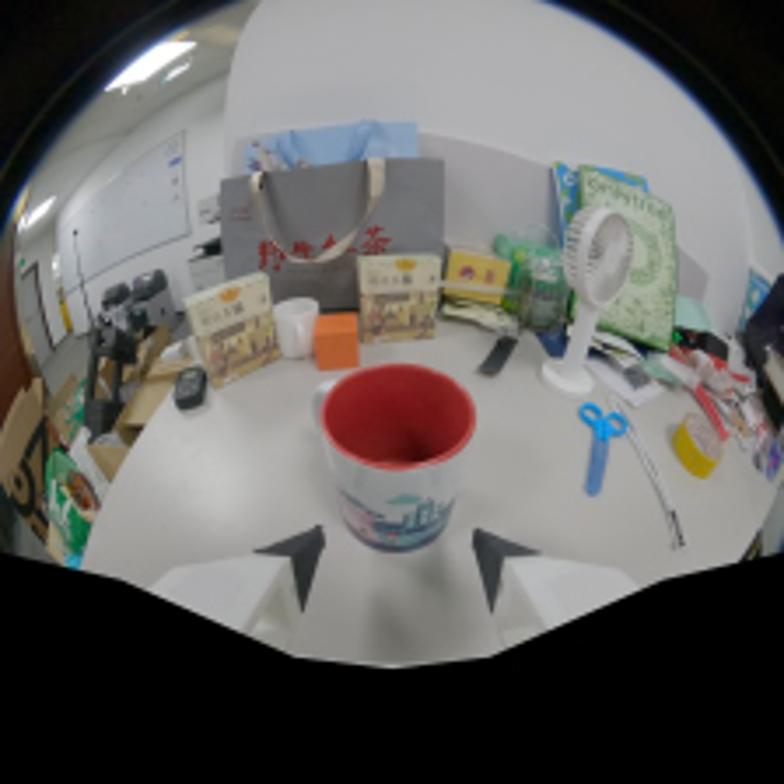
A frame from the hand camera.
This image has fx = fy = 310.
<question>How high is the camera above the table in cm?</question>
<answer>19.3 cm</answer>
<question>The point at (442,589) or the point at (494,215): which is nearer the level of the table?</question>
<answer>the point at (442,589)</answer>
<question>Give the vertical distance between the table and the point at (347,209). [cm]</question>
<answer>16.8 cm</answer>
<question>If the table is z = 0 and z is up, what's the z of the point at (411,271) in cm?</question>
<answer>9.7 cm</answer>
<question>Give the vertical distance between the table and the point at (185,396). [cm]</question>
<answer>1.8 cm</answer>
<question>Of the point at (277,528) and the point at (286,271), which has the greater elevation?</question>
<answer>the point at (286,271)</answer>
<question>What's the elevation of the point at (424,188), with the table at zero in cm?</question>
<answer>19.5 cm</answer>
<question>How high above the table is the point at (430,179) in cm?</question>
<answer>20.9 cm</answer>
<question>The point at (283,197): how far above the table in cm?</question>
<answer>19.5 cm</answer>
